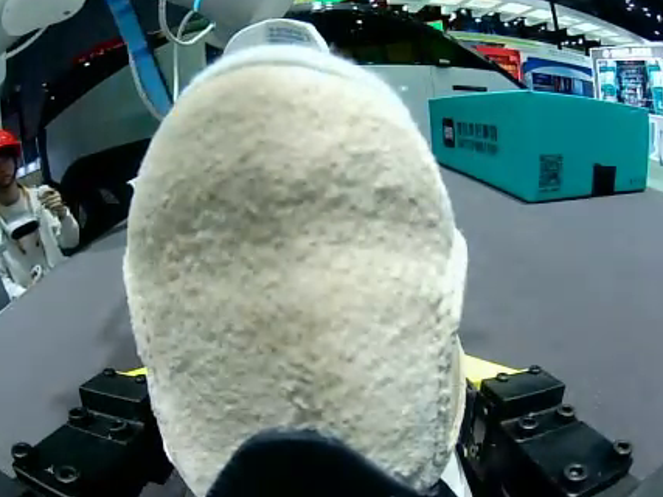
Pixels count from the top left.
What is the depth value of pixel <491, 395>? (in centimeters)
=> 7.2 centimeters.
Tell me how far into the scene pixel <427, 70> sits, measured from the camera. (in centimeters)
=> 227.8 centimeters.
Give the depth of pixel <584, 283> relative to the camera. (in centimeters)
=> 18.5 centimeters.
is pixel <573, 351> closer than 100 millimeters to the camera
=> No.
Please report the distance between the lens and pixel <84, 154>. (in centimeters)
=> 228.6 centimeters.
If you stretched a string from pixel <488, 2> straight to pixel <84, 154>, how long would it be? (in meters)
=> 7.430 meters.
